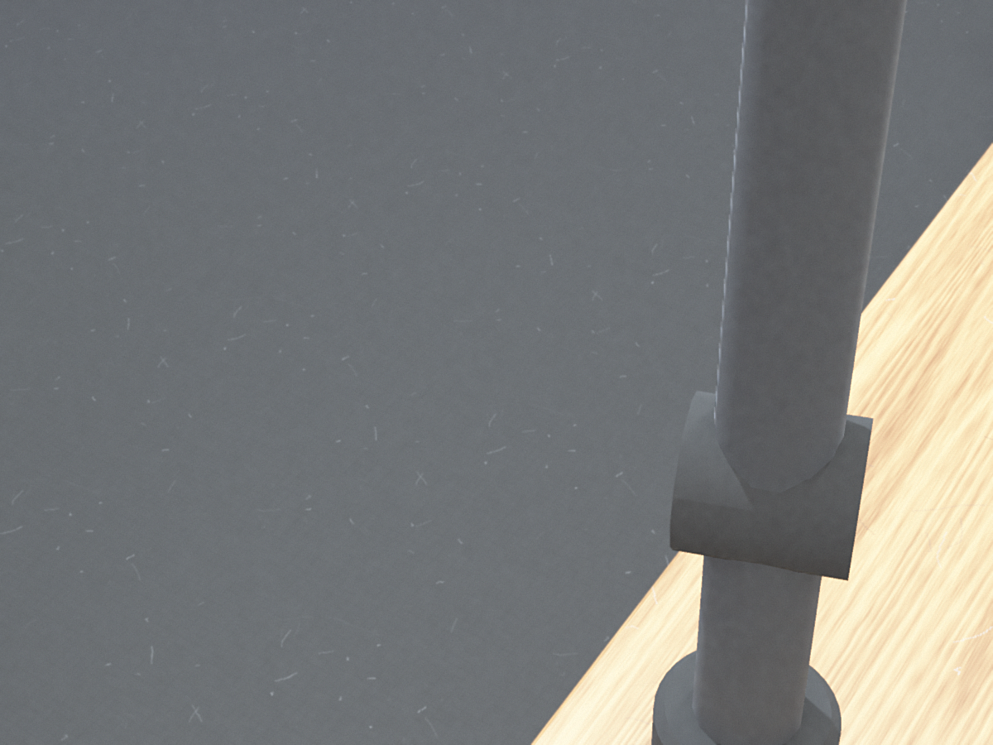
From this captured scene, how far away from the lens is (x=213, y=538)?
190.0 centimetres

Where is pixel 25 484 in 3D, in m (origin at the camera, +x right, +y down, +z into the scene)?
(-0.545, 0.130, 1.973)

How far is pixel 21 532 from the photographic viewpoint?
6.283 feet

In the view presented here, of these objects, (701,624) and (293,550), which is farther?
(293,550)

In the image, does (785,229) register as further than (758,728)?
No

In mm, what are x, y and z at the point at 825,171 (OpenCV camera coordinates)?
(86, -52, 443)

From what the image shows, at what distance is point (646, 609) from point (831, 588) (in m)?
0.08

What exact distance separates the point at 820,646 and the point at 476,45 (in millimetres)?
2104

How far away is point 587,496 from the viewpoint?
193.2 centimetres

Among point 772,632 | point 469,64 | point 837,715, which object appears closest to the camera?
point 772,632

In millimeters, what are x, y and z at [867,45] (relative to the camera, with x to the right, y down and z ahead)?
(92, -81, 421)

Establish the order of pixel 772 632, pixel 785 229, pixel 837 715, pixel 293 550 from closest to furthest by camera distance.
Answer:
pixel 785 229 → pixel 772 632 → pixel 837 715 → pixel 293 550

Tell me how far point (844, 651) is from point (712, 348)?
1.45m

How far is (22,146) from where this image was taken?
250.6 centimetres

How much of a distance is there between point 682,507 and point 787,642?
7.4 cm

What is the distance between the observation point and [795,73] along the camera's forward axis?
42.7 centimetres

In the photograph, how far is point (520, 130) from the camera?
2501 millimetres

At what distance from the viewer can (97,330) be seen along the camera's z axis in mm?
2181

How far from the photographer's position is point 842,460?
517 mm

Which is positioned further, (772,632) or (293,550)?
(293,550)

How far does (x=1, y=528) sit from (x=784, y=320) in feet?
5.22

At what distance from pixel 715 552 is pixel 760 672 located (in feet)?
0.20

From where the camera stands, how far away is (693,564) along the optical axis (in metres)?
0.72
